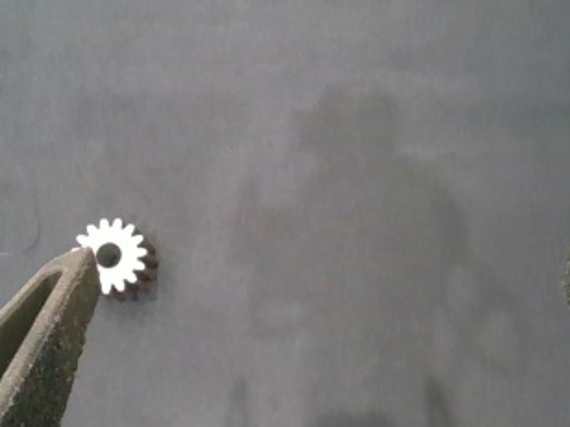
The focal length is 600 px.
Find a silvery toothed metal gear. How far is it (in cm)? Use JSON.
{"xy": [124, 254], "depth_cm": 32.8}
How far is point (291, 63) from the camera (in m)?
0.367
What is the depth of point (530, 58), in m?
0.356
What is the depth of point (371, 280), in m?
0.340
